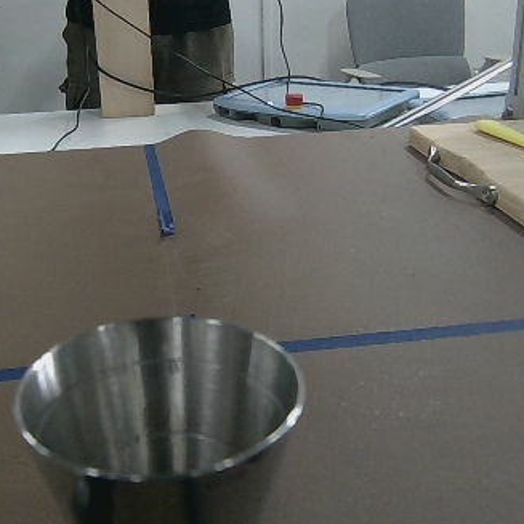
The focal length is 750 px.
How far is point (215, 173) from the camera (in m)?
0.631
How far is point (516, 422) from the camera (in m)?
0.299
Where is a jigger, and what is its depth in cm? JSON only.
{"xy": [161, 441], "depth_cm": 15.2}
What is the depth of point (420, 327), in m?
0.372
